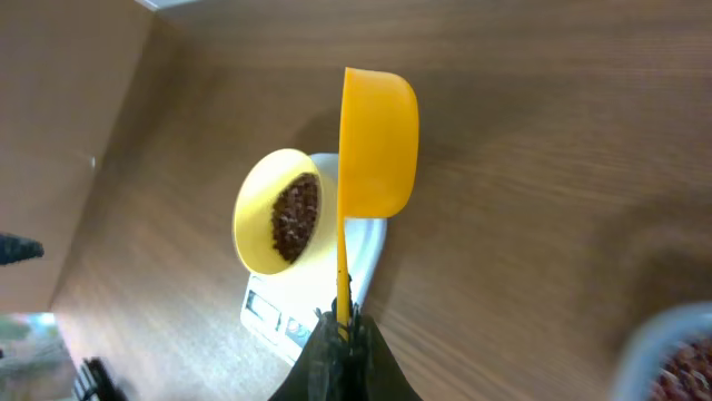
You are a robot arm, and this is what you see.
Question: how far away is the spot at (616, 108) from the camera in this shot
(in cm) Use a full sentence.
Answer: The camera is separated from the spot at (616, 108) by 26.3 centimetres.

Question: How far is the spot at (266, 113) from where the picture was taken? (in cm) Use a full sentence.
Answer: Along the camera's viewing axis, the spot at (266, 113) is 52.9 centimetres out.

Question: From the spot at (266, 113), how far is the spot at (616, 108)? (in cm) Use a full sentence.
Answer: Measured in 3D, the distance from the spot at (266, 113) to the spot at (616, 108) is 42.1 centimetres.

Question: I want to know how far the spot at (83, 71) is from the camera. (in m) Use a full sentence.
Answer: In camera coordinates, the spot at (83, 71) has a depth of 0.851 metres.

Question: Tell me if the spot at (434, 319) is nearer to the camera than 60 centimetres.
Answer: yes

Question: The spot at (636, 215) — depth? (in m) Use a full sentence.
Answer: The range from the camera to the spot at (636, 215) is 0.242 metres.

